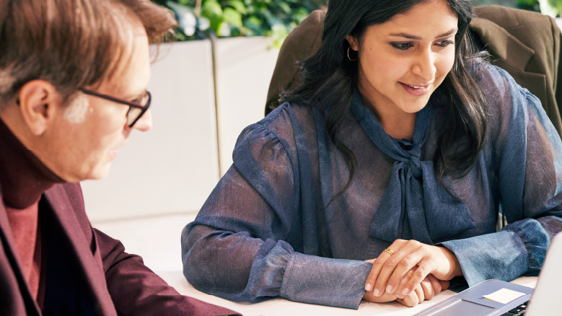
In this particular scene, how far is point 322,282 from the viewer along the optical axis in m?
1.15

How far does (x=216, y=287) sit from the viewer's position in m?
1.23

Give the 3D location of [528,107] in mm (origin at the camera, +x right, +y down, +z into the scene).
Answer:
(586, -120, 1471)

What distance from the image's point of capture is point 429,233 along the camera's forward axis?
1405 millimetres

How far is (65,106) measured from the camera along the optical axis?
734 millimetres

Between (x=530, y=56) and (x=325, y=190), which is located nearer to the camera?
(x=325, y=190)

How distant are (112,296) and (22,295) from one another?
0.29 meters

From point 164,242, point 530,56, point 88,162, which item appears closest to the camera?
point 88,162

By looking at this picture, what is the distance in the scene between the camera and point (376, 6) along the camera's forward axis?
4.37 ft

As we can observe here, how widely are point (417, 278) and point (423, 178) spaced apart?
0.32 metres

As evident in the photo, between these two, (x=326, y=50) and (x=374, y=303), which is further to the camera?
(x=326, y=50)

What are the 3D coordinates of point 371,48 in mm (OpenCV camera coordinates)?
(202, -245, 1396)

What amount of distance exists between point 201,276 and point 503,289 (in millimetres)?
565

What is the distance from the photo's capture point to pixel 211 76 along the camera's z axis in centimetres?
335

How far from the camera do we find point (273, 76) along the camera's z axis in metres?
1.80

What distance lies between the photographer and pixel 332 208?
1.43 metres

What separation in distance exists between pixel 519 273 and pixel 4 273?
0.95 metres

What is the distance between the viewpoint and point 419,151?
4.64 ft

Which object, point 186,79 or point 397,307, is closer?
point 397,307

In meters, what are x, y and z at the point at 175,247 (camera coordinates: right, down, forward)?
(-0.51, 0.43, 3.04)

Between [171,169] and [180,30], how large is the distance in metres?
0.75

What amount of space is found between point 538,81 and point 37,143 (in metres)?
1.46

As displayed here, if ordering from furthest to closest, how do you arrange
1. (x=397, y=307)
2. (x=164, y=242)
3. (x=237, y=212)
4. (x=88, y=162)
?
1. (x=164, y=242)
2. (x=237, y=212)
3. (x=397, y=307)
4. (x=88, y=162)
